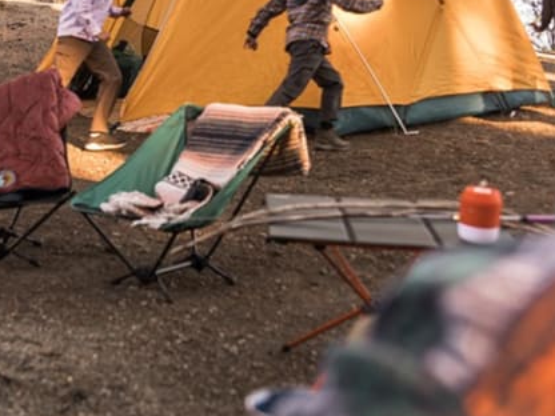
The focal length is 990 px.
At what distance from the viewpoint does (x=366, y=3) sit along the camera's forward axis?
22.2 ft

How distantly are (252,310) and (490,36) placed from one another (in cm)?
502

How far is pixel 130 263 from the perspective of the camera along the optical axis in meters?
4.83

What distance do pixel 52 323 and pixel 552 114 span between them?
6.20 metres

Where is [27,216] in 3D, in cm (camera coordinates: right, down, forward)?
(-146, 5, 567)

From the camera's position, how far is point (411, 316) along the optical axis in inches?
26.6

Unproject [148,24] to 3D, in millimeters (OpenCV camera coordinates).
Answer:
(-1217, -1737, 9202)

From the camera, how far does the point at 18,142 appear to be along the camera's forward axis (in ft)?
15.1

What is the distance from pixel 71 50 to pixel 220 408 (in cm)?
420

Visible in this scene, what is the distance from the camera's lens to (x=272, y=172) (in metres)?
4.67

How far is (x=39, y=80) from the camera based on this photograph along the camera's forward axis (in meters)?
4.78

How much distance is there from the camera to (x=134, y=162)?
15.9 ft

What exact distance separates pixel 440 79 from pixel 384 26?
0.71 meters

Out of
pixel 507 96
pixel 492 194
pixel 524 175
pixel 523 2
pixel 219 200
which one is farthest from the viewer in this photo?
pixel 523 2

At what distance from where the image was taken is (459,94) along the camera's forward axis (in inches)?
333

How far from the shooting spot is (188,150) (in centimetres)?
478

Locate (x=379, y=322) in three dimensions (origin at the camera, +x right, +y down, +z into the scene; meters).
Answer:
(0.07, 0.08, 0.69)

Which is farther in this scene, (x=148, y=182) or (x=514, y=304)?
(x=148, y=182)

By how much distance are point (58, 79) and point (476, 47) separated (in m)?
4.73

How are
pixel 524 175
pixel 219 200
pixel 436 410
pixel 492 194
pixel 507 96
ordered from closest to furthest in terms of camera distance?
pixel 436 410 < pixel 492 194 < pixel 219 200 < pixel 524 175 < pixel 507 96

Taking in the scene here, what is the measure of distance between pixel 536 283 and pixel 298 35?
6548 millimetres

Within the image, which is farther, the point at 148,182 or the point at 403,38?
the point at 403,38

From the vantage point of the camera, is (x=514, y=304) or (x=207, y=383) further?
(x=207, y=383)
